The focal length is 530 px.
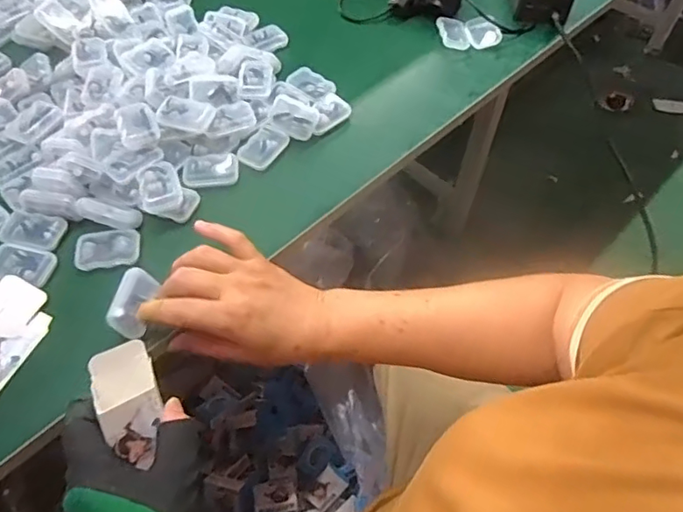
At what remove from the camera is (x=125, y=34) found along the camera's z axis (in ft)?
2.071

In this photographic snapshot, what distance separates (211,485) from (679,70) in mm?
1855

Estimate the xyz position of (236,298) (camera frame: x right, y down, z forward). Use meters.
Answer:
(-0.084, 0.034, 0.427)

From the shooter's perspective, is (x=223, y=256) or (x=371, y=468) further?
(x=371, y=468)

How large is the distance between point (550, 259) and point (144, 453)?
125.7 cm

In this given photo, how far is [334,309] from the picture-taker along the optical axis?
1.509 feet

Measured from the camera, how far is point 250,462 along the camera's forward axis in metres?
0.833

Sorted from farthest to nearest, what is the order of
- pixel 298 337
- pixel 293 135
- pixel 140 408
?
pixel 293 135 > pixel 298 337 > pixel 140 408

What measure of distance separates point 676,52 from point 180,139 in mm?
1843

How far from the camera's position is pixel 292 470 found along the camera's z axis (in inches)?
31.48

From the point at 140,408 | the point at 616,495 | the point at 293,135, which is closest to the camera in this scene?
the point at 616,495

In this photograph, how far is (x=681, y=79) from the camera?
5.582ft

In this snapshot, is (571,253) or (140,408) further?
(571,253)

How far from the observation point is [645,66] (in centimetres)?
170.8

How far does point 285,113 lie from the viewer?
56.8 centimetres

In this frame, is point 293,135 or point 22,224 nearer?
point 22,224

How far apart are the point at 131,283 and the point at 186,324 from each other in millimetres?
75

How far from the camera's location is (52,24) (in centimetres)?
63.0

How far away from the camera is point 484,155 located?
4.695 ft

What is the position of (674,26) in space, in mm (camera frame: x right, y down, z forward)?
(1117, -770, 1762)

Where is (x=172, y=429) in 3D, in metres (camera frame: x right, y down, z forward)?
(-0.123, 0.126, 0.395)

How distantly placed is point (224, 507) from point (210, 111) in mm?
561

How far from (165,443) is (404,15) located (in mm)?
597
